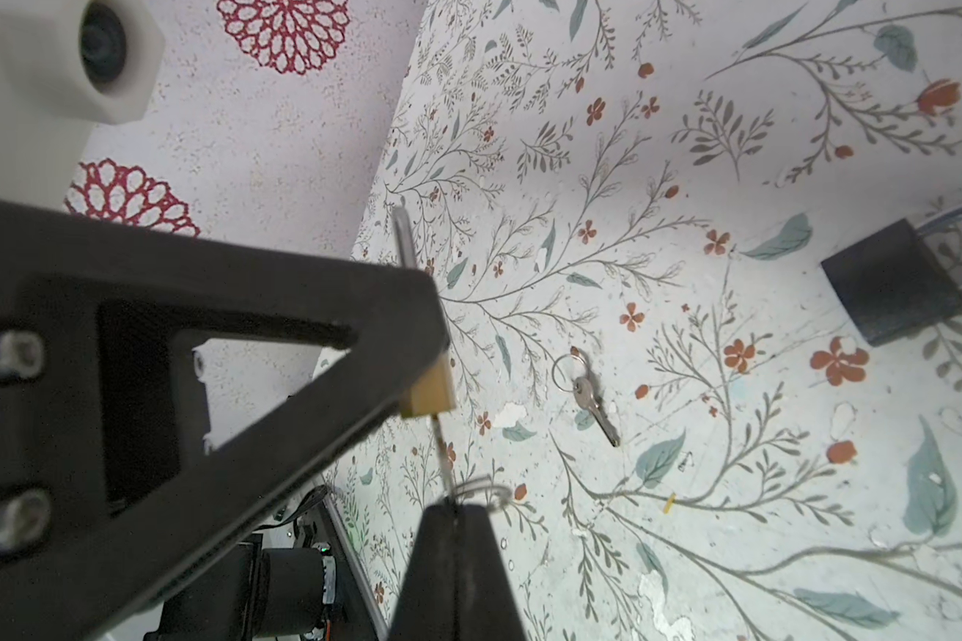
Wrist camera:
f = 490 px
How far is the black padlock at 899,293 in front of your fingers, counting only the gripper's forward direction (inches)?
2.9 in
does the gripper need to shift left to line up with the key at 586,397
Nope
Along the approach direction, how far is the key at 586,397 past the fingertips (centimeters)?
14.3 cm
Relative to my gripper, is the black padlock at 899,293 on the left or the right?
Right
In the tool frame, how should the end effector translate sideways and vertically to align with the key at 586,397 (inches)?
Right 2.9 in / down 3.8 in
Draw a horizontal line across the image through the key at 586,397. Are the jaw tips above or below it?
Below
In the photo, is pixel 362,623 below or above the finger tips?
Below
